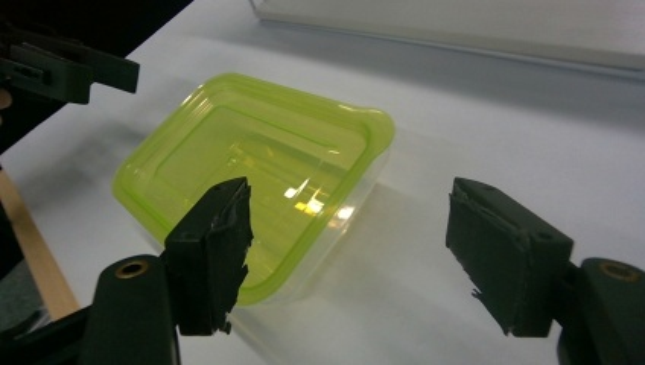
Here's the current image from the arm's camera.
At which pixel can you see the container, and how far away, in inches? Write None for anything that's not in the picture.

(251, 166), 8.3 inches

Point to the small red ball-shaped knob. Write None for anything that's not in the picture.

None

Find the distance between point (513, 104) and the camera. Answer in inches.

7.9 inches

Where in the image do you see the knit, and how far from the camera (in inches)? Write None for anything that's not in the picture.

None

